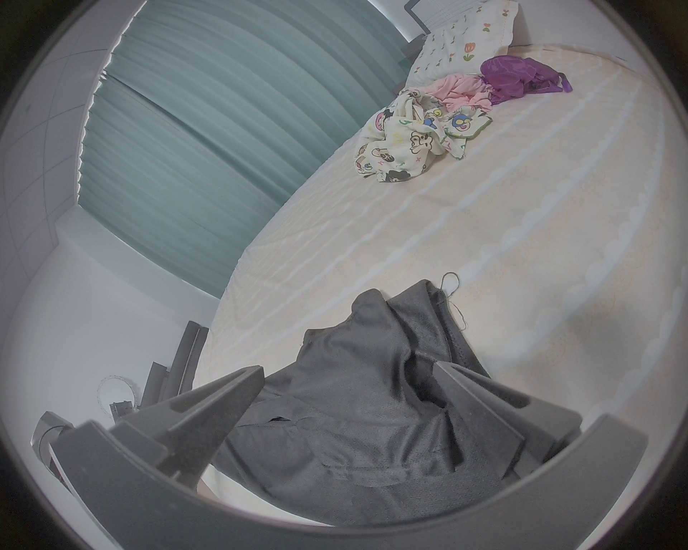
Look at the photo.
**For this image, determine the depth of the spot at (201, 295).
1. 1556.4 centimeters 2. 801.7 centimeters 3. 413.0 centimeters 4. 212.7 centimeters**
4

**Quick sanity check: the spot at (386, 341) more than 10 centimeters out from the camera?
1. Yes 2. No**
1

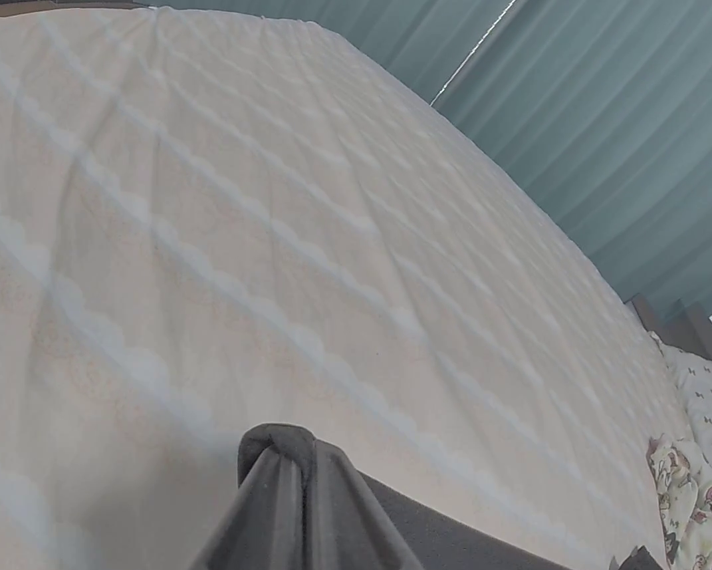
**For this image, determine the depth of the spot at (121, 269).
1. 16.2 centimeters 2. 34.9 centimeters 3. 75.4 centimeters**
1

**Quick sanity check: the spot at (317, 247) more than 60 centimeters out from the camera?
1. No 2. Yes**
1

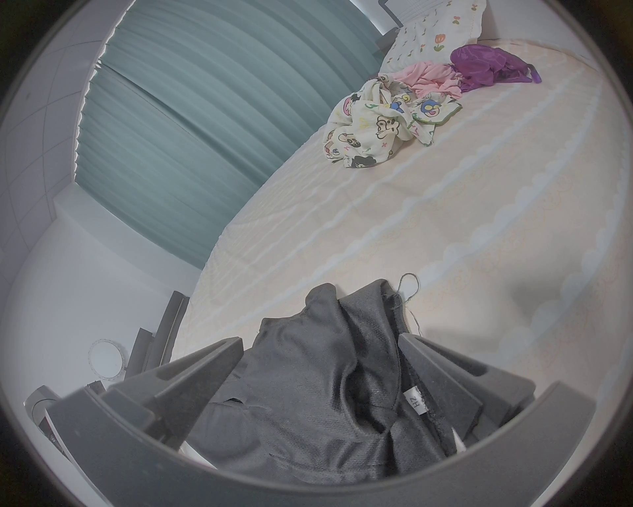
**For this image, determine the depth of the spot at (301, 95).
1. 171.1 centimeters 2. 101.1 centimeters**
2

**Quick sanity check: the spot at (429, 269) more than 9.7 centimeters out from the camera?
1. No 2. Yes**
2

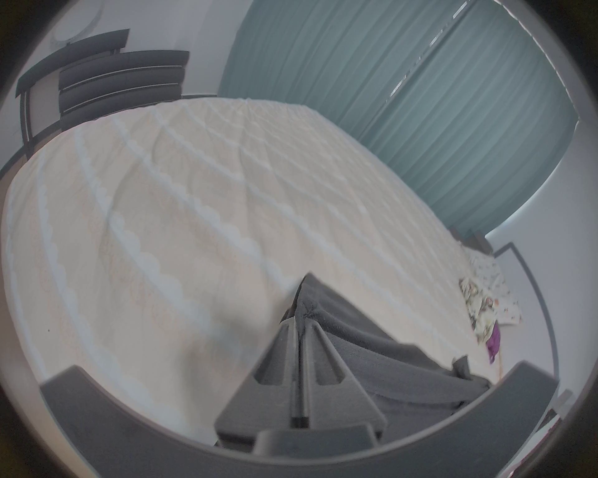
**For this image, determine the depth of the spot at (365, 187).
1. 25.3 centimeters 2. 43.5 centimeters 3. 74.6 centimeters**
2

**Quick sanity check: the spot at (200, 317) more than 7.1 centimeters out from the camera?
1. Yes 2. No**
1

